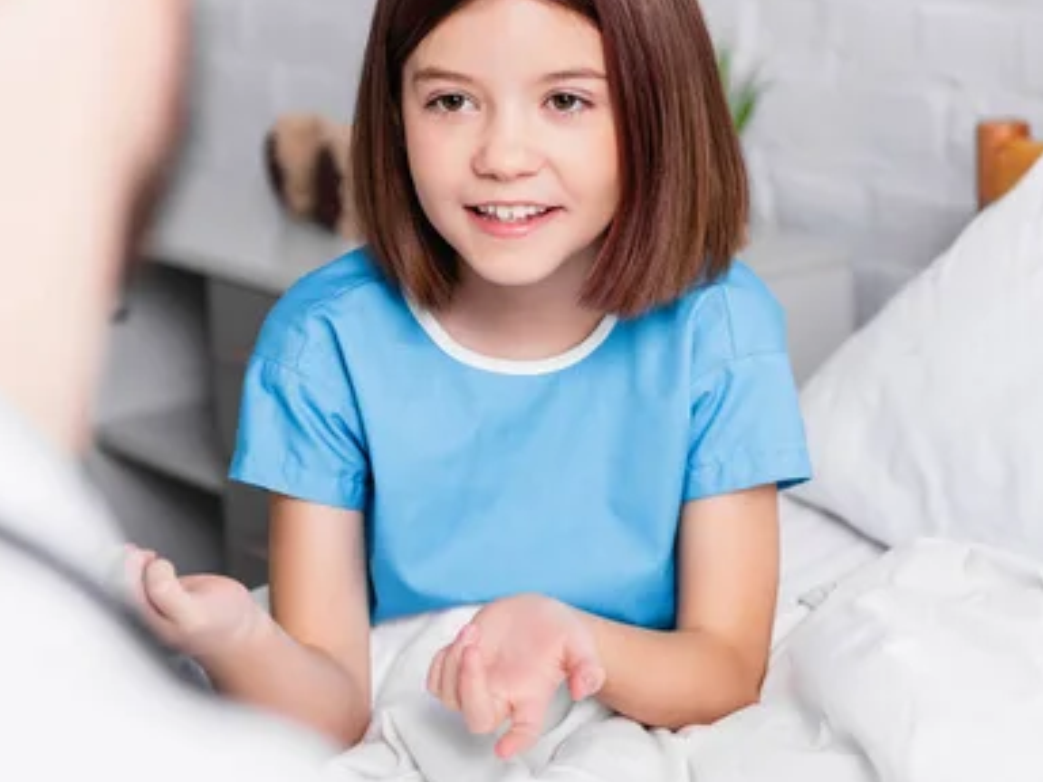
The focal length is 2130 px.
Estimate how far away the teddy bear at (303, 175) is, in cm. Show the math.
Endpoints: (309, 113), (309, 225)
True span ≈ 11.1 cm
Apparent span = 225 - 113 = 112 px
Distance from the camera = focal length × true span / apparent span = 2130 × 11.1 / 112 = 211.1 cm
